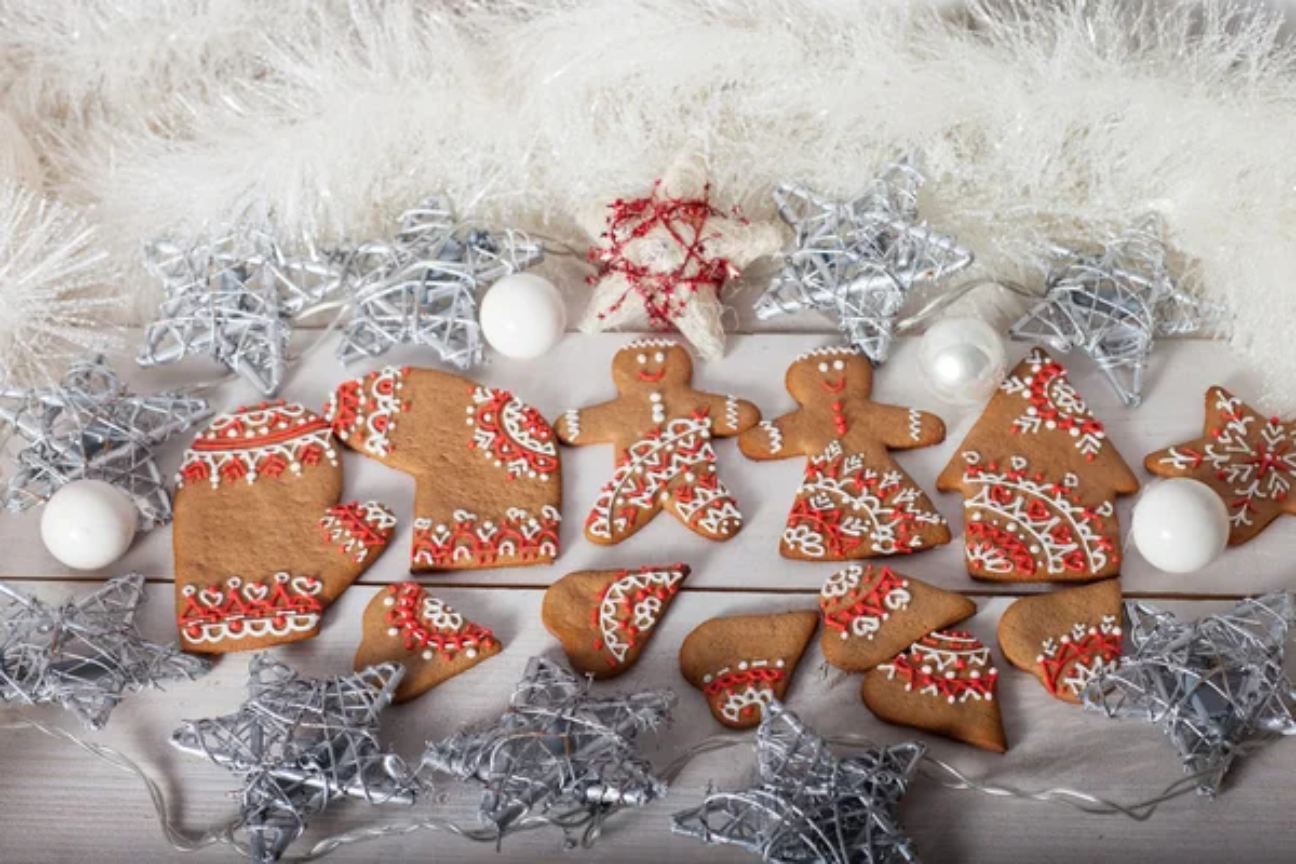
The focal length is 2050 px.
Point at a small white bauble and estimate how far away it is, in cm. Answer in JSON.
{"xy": [89, 523], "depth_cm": 85.4}
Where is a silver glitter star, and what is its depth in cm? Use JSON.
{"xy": [558, 750], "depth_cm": 79.2}
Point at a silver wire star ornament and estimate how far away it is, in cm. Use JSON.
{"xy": [860, 258], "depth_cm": 90.5}
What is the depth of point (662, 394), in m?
0.908
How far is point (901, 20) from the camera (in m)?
0.934
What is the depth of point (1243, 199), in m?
0.912
